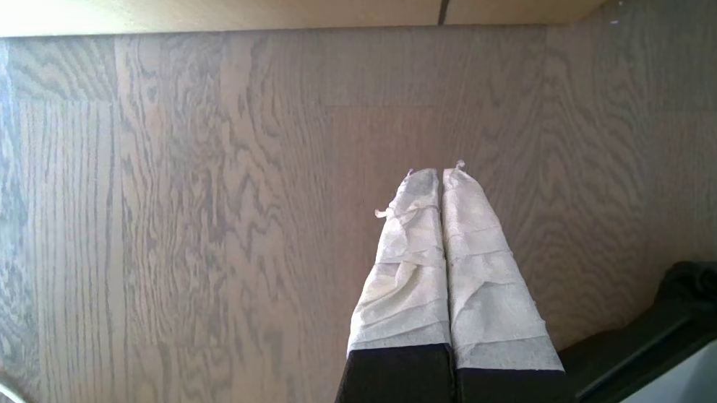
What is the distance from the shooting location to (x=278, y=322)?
1.951 feet

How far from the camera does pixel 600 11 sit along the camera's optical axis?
0.52 metres

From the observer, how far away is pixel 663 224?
536 millimetres

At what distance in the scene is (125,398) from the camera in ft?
2.06

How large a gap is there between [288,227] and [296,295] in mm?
85

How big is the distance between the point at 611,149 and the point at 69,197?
2.165 ft

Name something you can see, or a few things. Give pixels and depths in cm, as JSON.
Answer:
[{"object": "wood floor", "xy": [178, 217], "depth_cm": 59.1}]

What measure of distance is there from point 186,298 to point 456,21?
1.511 ft

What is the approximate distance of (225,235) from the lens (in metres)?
0.59

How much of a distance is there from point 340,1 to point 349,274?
0.31 metres

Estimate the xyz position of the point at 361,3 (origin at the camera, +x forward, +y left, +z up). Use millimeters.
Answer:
(439, -3, 183)

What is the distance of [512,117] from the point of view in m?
0.54

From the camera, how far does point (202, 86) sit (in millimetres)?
569

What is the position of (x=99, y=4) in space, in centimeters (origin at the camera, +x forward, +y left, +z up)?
(45.1, 23.7, 18.1)

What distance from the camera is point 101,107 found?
0.59 m
